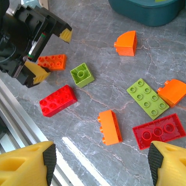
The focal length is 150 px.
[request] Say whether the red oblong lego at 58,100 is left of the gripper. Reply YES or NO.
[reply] YES
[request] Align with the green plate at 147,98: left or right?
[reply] right
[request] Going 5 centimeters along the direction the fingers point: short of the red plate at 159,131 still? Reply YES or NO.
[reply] YES
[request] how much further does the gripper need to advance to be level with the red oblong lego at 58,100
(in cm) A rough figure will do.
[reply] about 17 centimeters
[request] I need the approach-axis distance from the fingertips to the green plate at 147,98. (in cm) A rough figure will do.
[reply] about 14 centimeters
